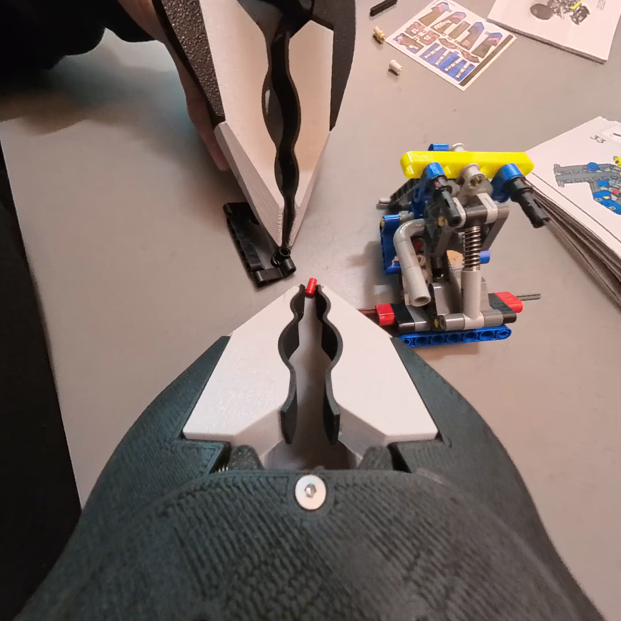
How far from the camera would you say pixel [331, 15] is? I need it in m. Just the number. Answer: 0.122
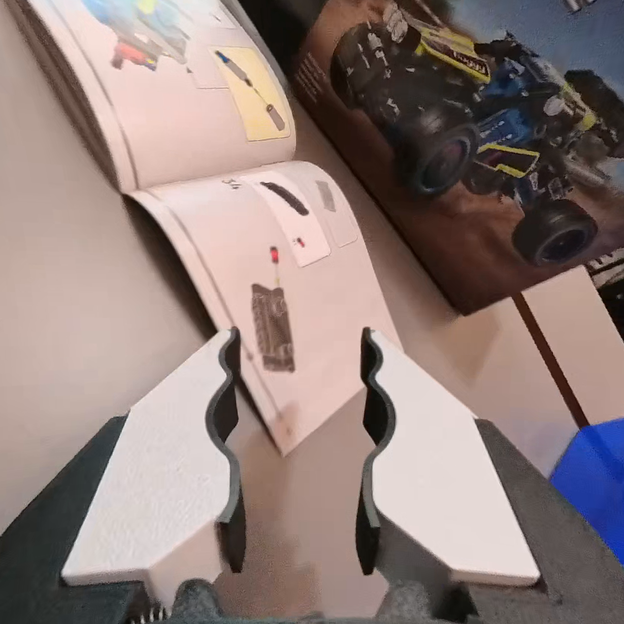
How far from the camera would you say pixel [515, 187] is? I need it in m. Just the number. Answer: 0.228
